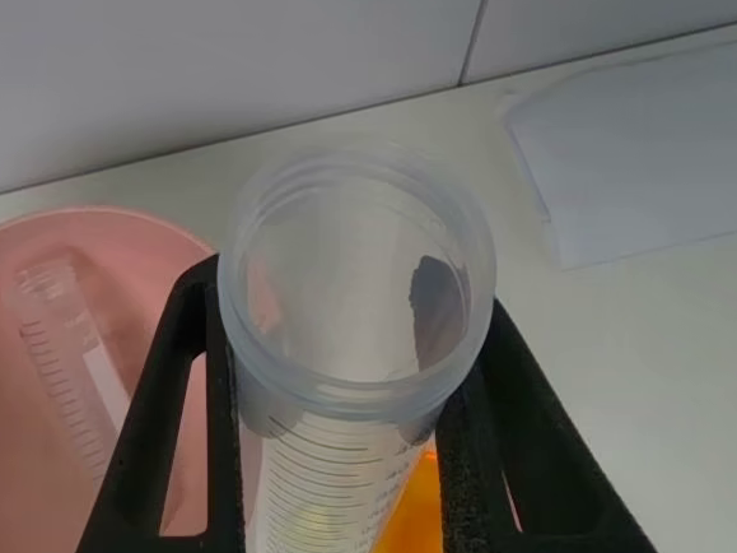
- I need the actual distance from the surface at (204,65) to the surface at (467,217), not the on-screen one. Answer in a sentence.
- The estimated distance from the surface at (467,217) to the surface at (204,65) is 28.3 cm.
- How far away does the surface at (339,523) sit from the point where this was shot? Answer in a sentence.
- The camera sees the surface at (339,523) at a depth of 13.3 cm.
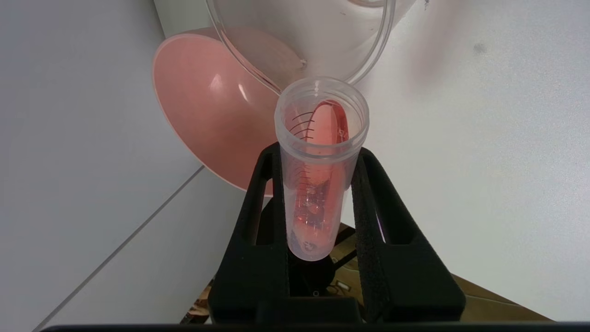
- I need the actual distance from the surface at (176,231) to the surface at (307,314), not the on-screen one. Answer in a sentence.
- The estimated distance from the surface at (307,314) to the surface at (176,231) is 44.5 cm.
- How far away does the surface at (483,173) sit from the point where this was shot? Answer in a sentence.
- The camera sees the surface at (483,173) at a depth of 23.6 cm.
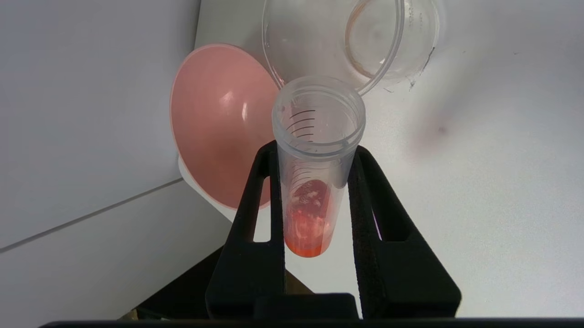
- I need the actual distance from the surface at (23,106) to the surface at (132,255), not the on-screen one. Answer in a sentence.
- The estimated distance from the surface at (132,255) to the surface at (23,106) is 31.2 cm.
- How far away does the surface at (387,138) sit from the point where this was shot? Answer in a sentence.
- The camera sees the surface at (387,138) at a depth of 25.8 cm.
